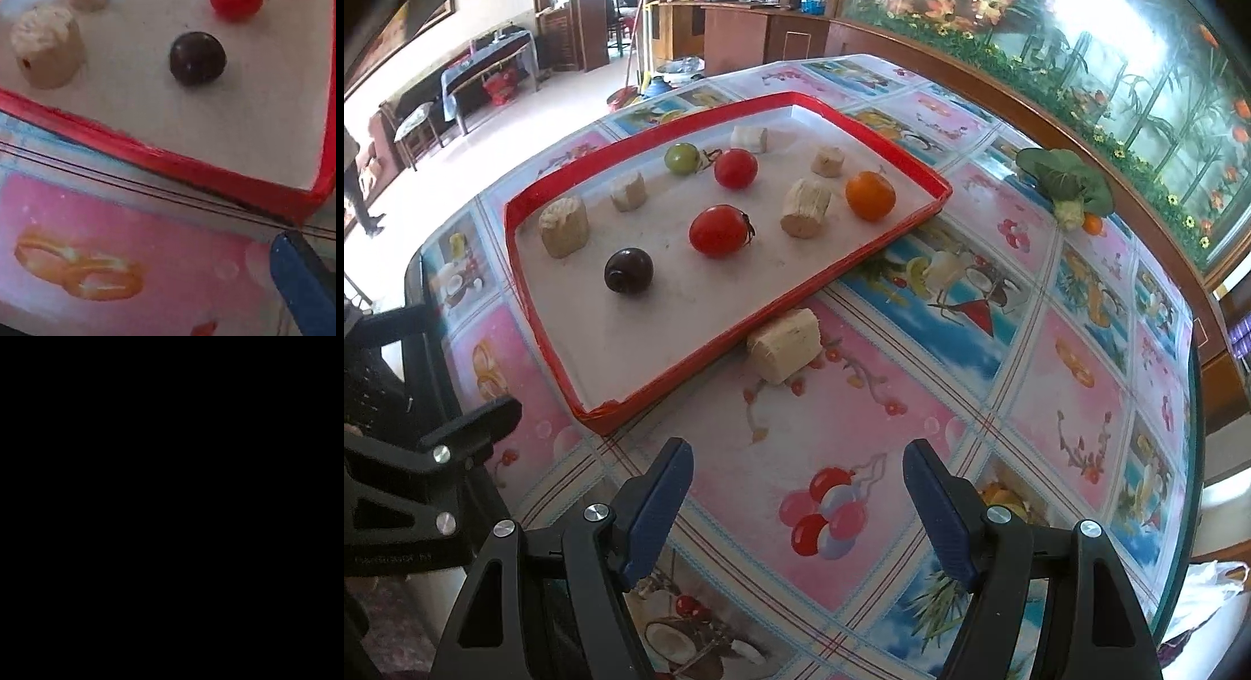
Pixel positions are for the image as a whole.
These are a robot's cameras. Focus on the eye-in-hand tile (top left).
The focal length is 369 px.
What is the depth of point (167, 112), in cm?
17.4
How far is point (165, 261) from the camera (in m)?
0.141
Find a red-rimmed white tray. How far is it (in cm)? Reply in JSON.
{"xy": [126, 146], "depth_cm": 13.9}
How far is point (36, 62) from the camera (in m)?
0.167
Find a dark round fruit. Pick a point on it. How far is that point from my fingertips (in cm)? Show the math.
Where the fingertips would meet: pixel (119, 224), depth: about 13.1 cm
Dark round fruit: pixel (198, 59), depth: about 16.5 cm
Forward = object depth - fingertip depth = 16.5 - 13.1 = 3.4 cm
Right of the fingertips: about 3.6 cm
Down from the fingertips: about -6.6 cm
Total distance = sqrt(forward^2 + right^2 + down^2) = sqrt(3.4^2 + 3.6^2 + (-6.6)^2) = 8.3 cm
